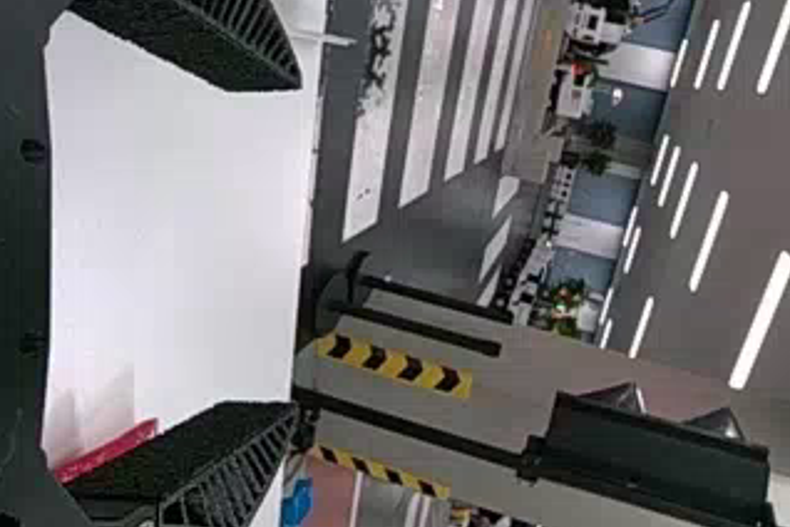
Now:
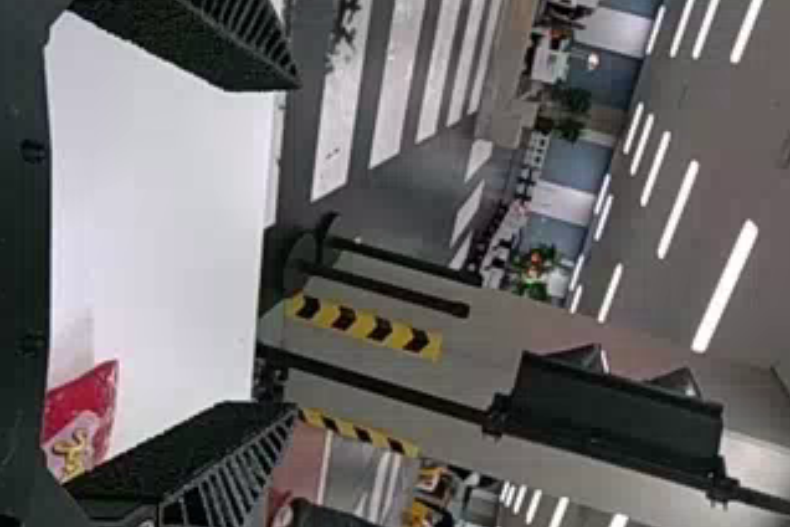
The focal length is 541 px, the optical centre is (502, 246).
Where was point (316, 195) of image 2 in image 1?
[348, 235]
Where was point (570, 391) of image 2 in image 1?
[606, 434]
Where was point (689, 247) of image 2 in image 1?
[722, 278]
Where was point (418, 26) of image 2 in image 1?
[446, 67]
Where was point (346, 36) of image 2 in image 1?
[377, 80]
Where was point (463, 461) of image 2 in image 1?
[493, 504]
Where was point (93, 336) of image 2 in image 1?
[133, 395]
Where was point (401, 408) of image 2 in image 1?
[431, 450]
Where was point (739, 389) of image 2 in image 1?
[780, 427]
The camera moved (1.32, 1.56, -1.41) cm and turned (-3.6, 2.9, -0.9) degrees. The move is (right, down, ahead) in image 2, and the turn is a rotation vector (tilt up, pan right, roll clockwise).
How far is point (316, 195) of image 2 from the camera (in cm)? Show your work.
Match in image 1: (348, 235)
Lens distortion: small
With the camera's turn undone = (348, 235) rotated by (3.6, -2.9, 0.9) degrees = (318, 198)
Parallax in y = 198 - 195 = 3 px, too small to triangulate
Depth: about 268.1 cm
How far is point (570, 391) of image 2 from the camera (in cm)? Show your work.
Match in image 1: (606, 434)
Lens distortion: small
With the camera's turn undone = (606, 434) rotated by (3.6, -2.9, 0.9) degrees = (574, 397)
Parallax in y = 397 - 391 = 6 px, too small to triangulate
Depth: about 184.2 cm
